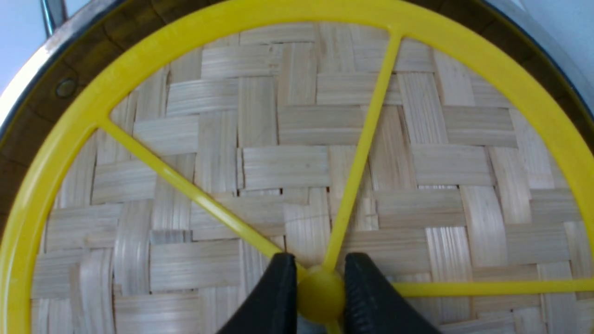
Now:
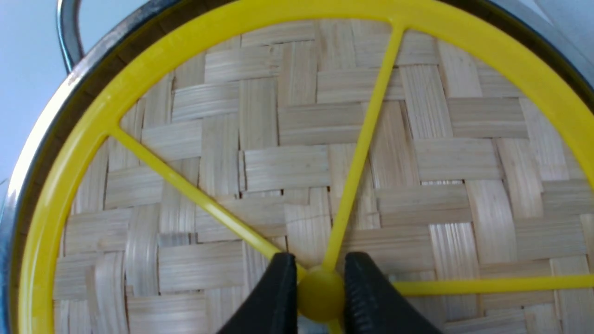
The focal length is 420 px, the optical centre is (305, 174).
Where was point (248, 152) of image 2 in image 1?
[246, 150]
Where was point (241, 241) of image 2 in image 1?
[238, 240]
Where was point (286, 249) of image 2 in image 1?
[284, 249]
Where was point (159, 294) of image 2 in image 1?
[150, 293]
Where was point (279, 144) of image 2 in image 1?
[279, 143]
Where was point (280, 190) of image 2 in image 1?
[279, 189]
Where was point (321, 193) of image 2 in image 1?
[321, 193]
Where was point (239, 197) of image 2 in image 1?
[237, 195]
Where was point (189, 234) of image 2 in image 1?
[184, 232]
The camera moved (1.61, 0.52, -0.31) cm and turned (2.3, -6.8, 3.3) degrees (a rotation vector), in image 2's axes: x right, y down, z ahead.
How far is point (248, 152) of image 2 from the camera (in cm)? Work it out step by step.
Same point in image 1: (246, 150)
Lens distortion: small
Corrected for the turn = (246, 150) rotated by (-2.3, 6.8, -3.3) degrees = (295, 169)
Shift in x = 295 − 248 = 47 px
Pixels from centre = 295 − 305 = -10 px
Depth = (focal length × move right − pixels from centre × move ahead) ÷ shift = (420 × 1.61 − (-10) × (-0.31)) ÷ 47 = (676.2 − 3.1) ÷ 47 = 673.1 ÷ 47 = 14.3 cm
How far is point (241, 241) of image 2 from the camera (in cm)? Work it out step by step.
Same point in image 1: (238, 240)
Lens distortion: small
Corrected for the turn = (238, 240) rotated by (-2.3, 6.8, -3.3) degrees = (292, 259)
Shift in x = 292 − 241 = 51 px
Pixels from centre = 292 − 305 = -13 px
Depth = (focal length × move right − pixels from centre × move ahead) ÷ shift = (420 × 1.61 − (-13) × (-0.31)) ÷ 51 = (676.2 − 4.03) ÷ 51 = 672.17 ÷ 51 = 13.2 cm
